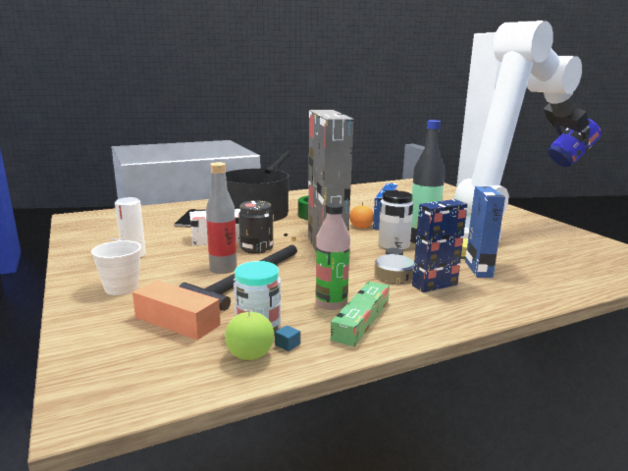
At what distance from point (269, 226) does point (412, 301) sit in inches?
15.38

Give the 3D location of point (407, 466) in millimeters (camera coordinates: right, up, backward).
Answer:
(267, -658, -1404)

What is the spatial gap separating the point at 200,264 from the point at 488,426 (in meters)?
1.076

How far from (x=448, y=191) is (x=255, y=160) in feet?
3.388

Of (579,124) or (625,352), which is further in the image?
(625,352)

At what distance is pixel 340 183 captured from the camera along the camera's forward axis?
1.049m

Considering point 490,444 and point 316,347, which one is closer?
point 316,347

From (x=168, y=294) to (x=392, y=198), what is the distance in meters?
0.562

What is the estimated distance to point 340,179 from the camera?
1.047 m

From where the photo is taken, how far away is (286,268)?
1.085m

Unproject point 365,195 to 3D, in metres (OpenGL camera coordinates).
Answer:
(0.176, 0.136, -1.681)

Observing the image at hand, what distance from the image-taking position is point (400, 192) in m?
1.191

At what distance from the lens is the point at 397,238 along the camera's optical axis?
1177 millimetres

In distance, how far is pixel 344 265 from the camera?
34.89 inches

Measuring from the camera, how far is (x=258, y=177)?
152.9cm

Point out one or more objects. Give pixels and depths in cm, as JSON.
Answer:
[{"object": "block", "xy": [287, 338], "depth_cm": 76.7}, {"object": "jar", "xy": [572, 145], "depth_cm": 141.3}, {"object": "pot", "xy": [261, 190], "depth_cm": 134.8}, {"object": "cup", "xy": [118, 268], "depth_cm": 92.3}]

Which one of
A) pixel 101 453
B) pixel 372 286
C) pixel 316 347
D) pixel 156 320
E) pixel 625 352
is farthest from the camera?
pixel 625 352

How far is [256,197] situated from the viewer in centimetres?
135.2
